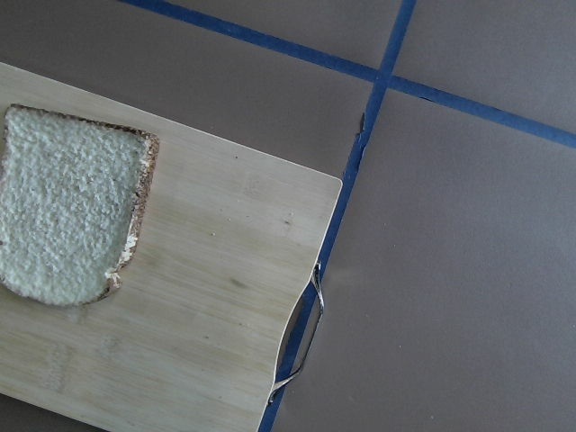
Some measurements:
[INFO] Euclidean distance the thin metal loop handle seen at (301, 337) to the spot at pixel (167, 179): 161mm
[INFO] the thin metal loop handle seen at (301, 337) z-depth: 328mm
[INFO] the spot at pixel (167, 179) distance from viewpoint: 316mm
